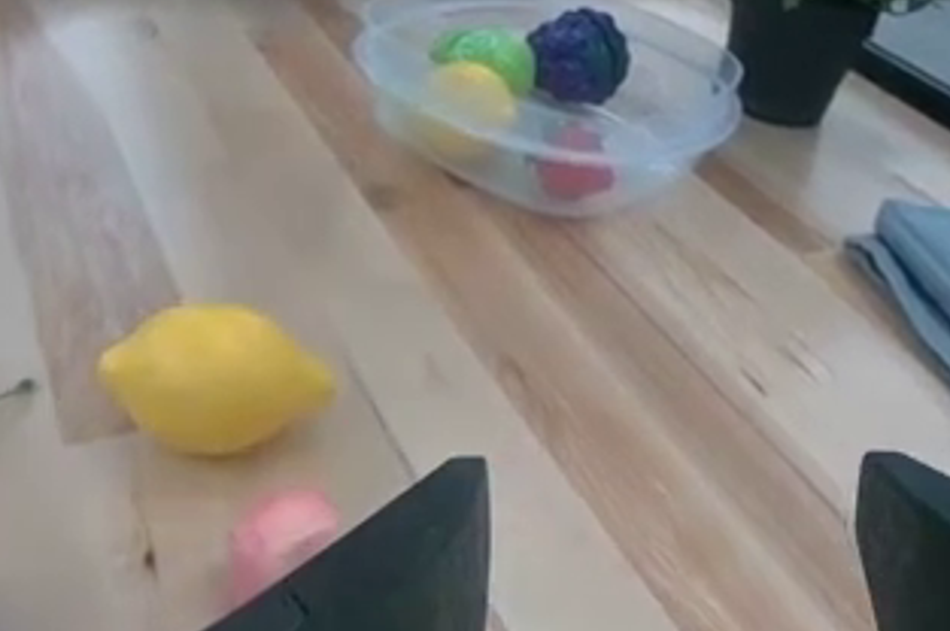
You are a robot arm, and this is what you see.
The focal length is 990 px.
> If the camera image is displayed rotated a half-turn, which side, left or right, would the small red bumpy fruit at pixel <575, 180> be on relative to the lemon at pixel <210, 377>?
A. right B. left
B
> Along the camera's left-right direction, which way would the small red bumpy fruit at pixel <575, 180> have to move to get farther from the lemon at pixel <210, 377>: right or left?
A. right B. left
A
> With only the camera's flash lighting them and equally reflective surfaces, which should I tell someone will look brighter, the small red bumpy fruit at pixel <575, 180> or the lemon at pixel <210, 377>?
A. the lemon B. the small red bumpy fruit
A
